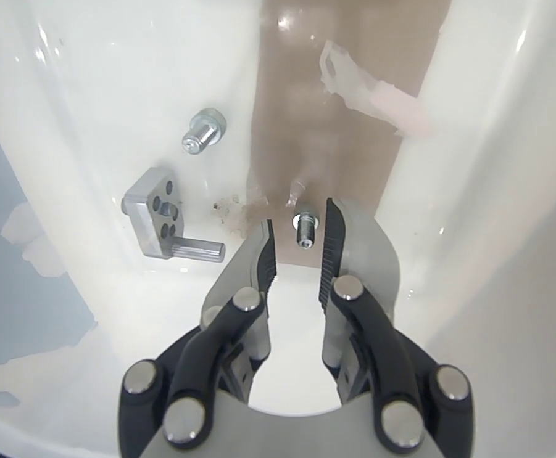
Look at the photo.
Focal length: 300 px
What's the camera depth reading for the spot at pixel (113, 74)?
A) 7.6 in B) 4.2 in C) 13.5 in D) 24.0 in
B

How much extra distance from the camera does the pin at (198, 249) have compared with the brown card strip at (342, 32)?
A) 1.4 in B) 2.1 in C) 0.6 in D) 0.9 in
B

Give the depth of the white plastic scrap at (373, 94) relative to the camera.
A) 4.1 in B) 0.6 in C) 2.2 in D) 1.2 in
A

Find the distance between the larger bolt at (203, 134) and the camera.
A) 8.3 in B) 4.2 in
B

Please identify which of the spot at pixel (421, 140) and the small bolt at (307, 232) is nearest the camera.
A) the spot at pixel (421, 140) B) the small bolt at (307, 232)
A

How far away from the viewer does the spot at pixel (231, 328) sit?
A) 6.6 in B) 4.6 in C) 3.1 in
C

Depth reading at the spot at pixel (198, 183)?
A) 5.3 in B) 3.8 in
A

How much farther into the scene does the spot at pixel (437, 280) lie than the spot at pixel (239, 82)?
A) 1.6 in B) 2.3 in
B

